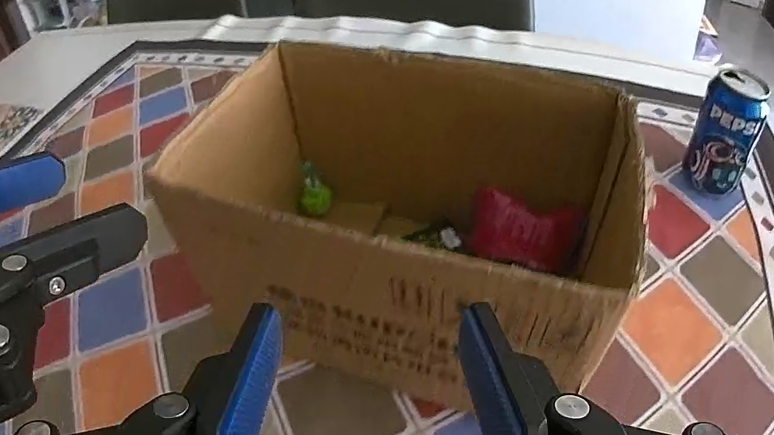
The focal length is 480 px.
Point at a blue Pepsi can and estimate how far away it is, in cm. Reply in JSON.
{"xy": [726, 139], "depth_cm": 32.2}
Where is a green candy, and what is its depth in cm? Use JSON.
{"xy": [314, 194], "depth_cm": 37.3}
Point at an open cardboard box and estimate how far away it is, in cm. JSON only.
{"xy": [402, 303], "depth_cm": 19.6}
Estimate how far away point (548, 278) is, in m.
0.154
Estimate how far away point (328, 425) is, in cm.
27.0
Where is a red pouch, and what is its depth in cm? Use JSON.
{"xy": [527, 230], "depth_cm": 30.2}
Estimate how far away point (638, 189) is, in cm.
18.3
